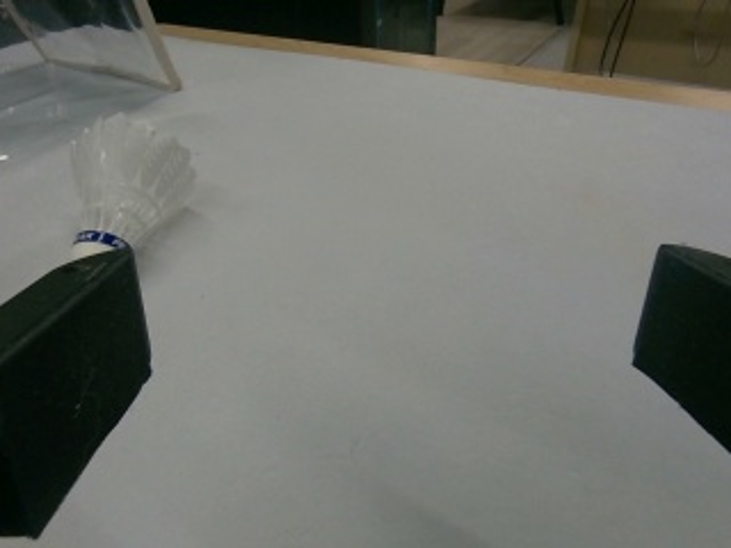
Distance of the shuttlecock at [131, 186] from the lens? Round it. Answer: 24 cm or so.
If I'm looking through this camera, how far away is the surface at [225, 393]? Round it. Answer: Estimated at 18 cm.
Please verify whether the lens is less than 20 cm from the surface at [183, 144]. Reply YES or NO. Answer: NO.
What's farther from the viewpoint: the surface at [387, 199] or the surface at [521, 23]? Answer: Looks like the surface at [521, 23].
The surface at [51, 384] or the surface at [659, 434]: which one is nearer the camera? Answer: It looks like the surface at [51, 384] is nearer.
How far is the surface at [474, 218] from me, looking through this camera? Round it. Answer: Depth: 26 cm.
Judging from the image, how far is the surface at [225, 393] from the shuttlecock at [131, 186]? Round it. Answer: About 12 cm apart.
